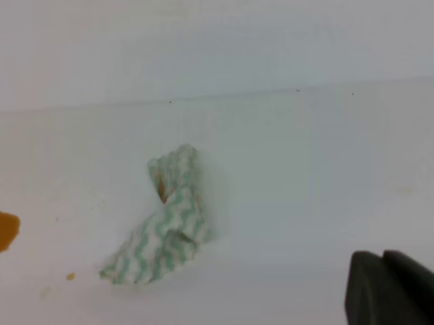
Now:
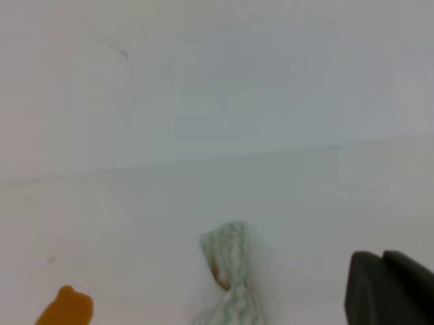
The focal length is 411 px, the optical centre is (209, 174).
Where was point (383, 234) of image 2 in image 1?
[341, 156]
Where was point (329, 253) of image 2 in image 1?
[284, 173]
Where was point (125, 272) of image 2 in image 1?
[60, 193]
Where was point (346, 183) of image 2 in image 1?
[305, 117]
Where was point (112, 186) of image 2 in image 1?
[55, 122]
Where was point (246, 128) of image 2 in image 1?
[203, 66]
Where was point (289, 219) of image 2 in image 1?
[245, 146]
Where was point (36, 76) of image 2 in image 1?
out of view
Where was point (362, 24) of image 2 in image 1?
out of view
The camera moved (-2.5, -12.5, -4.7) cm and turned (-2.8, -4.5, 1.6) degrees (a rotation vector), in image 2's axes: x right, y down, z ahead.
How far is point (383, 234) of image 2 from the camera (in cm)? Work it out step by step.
In image 1: (341, 156)
Lens distortion: small
Without the rotation = (341, 156) rotated by (2.8, 4.5, -1.6) degrees = (377, 131)
Shift in y = 131 - 234 = -103 px
Pixels from centre = 131 - 174 = -43 px
Depth = (focal length · move down - pixels from centre · move ahead) / shift = (411 · (-12.5) - (-43) · (-4.7)) / (-103) = (-5137.5 - 202.1) / (-103) = -5339.6 / (-103) = 51.8 cm
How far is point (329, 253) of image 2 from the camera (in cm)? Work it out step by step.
In image 1: (284, 173)
Lens distortion: small
Without the rotation = (284, 173) rotated by (2.8, 4.5, -1.6) degrees = (318, 150)
Shift in y = 150 - 253 = -103 px
Pixels from centre = 150 - 174 = -24 px
Depth = (focal length · move down - pixels from centre · move ahead) / shift = (411 · (-12.5) - (-24) · (-4.7)) / (-103) = (-5137.5 - 112.8) / (-103) = -5250.3 / (-103) = 51.0 cm
